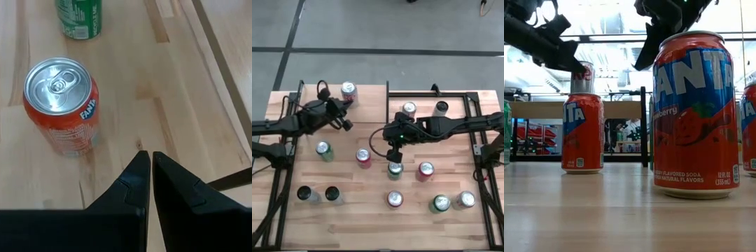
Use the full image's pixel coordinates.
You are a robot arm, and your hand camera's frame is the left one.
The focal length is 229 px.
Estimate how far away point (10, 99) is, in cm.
30.4
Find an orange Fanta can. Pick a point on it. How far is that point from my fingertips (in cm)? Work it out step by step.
Where the fingertips would meet: at (156, 163), depth ≈ 10.9 cm
Orange Fanta can: at (62, 105), depth ≈ 18.3 cm
Ahead = object depth - fingertip depth = 18.3 - 10.9 = 7.4 cm
Right of the fingertips ≈ -6.8 cm
Down from the fingertips ≈ -3.4 cm
Total distance = sqrt(ahead^2 + right^2 + down^2) = sqrt(7.4^2 + (-6.8)^2 + (-3.4)^2) = 10.6 cm
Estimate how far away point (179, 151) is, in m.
0.308
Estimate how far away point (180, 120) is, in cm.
32.5
